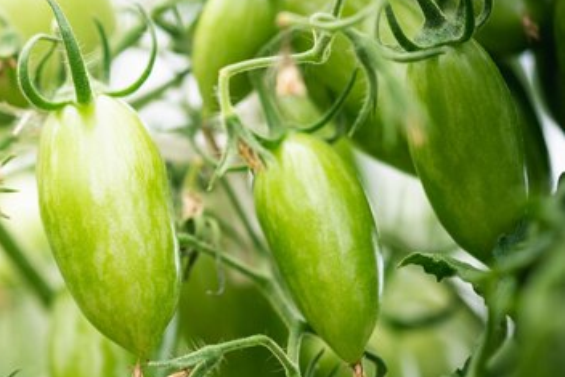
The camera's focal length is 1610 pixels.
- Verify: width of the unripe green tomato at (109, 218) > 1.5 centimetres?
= yes
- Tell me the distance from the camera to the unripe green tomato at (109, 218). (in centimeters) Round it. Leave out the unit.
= 39
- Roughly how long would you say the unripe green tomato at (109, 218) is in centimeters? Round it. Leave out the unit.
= 6
